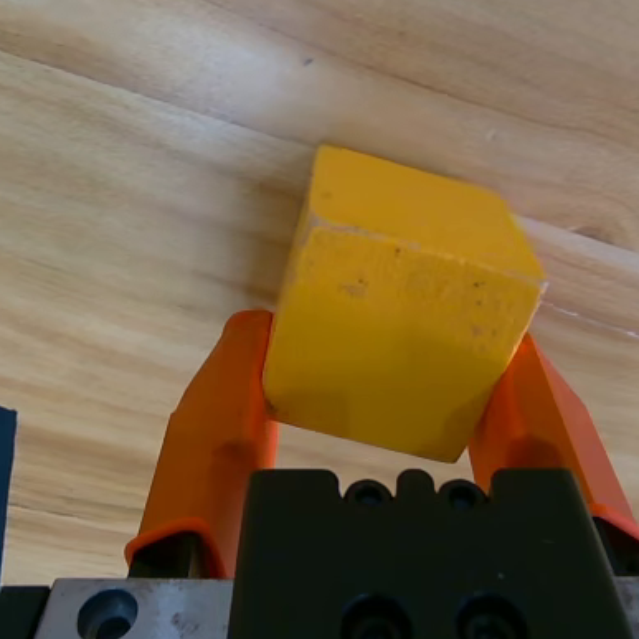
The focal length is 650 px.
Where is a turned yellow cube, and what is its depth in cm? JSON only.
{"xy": [413, 286], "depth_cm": 10.5}
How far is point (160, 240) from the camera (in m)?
0.140
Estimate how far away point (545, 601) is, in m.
0.067
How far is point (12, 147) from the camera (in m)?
0.130
